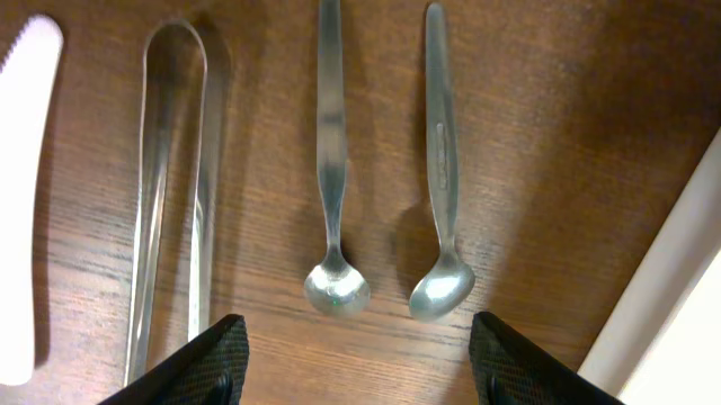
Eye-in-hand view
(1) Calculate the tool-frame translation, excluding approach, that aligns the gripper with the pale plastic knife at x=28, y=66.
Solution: You'd move 122 millimeters to the left and 59 millimeters up.
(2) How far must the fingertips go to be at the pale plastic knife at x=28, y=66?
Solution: It's 152 millimeters.
